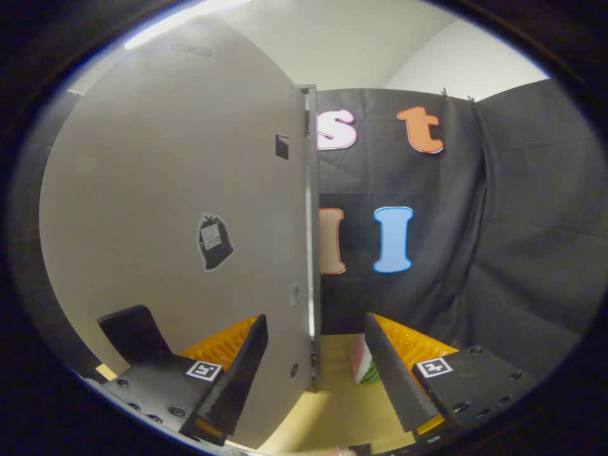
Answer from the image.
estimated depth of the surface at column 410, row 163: 35 in
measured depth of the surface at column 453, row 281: 33 in
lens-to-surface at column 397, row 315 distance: 37 in
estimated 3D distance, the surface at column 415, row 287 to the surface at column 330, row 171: 32 in
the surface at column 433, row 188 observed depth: 34 in
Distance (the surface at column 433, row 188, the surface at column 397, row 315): 31 in
